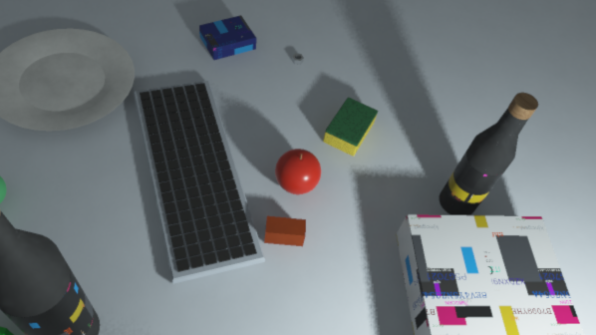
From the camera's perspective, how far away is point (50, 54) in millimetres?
920

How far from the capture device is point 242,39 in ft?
3.162

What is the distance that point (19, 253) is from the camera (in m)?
0.456

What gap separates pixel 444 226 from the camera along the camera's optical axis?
2.400ft

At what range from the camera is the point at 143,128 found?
2.734 feet

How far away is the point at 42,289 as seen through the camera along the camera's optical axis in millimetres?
482

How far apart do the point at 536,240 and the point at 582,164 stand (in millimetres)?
262

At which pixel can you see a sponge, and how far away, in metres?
(350, 126), 0.861 metres

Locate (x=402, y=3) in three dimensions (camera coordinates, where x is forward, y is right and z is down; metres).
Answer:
(1.129, 0.222, -0.347)

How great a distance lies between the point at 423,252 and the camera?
0.703 meters

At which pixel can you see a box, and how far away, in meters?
[498, 334], 0.645 meters

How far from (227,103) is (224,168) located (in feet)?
0.507

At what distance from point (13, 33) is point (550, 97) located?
3.302 ft

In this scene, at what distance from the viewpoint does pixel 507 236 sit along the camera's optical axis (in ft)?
2.408

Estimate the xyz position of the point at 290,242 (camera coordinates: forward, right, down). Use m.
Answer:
(0.746, -0.011, 0.110)

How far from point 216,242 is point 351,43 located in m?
0.516
